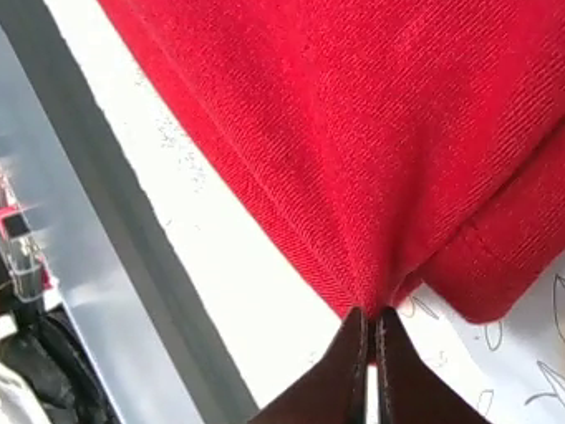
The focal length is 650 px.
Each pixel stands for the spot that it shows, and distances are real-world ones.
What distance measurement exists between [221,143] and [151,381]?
15.98 inches

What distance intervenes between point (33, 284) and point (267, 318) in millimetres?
824

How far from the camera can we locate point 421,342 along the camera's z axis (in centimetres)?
17.7

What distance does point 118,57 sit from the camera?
0.312 m

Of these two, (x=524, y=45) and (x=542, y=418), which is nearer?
(x=524, y=45)

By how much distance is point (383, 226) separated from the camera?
0.419 feet

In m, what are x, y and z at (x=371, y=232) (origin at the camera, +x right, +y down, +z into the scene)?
(0.018, 0.004, 0.129)

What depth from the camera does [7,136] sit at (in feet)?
2.313

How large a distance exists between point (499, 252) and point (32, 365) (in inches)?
43.78

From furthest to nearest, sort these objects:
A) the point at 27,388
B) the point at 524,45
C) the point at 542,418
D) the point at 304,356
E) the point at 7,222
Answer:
the point at 27,388, the point at 7,222, the point at 304,356, the point at 542,418, the point at 524,45

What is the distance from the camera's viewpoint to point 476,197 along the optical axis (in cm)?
11.2

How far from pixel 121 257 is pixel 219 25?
1.070 feet

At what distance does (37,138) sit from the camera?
563mm

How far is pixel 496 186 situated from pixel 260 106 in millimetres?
63

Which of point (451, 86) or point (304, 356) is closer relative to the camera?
point (451, 86)

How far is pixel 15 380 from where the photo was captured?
3.589ft

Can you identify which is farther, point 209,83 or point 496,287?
point 209,83

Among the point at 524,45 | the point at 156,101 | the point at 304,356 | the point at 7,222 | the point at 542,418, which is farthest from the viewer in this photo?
the point at 7,222

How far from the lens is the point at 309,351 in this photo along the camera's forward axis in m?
0.247

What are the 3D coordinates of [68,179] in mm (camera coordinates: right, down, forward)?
(-157, -24, 515)

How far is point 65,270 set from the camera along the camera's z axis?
2.356 ft

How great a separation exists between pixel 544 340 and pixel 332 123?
65mm

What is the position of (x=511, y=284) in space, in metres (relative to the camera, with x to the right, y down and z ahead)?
(0.044, 0.014, 0.120)
